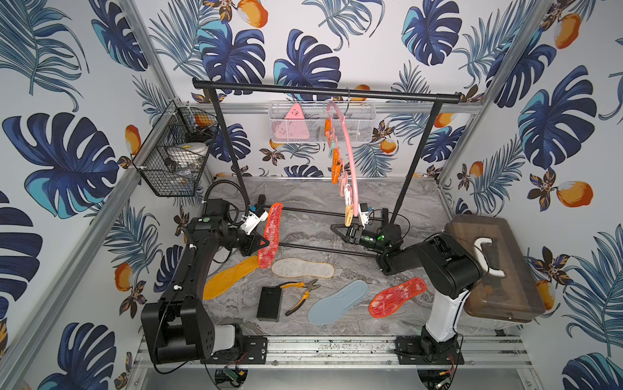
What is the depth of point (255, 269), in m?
0.933
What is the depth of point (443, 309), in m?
0.585
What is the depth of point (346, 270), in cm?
93.2
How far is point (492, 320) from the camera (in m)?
0.709
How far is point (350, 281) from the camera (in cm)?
90.3
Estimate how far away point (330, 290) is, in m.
0.887
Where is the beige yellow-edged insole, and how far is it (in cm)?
(287, 267), 93.0 cm
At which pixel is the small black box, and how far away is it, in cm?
(268, 309), 80.8 cm
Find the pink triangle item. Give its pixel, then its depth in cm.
(291, 127), 89.7 cm
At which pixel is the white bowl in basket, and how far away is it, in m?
(189, 155), 0.813 m
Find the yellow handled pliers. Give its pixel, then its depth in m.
(311, 285), 0.884 m
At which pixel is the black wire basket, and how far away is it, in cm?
(170, 159), 85.7 cm
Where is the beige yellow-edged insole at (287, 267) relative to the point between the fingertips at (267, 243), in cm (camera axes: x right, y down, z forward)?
5.0, 11.4, 12.6
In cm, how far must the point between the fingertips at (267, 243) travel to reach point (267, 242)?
0.9
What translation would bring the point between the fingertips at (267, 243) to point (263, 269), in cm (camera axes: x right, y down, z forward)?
-4.1, 11.9, 12.7
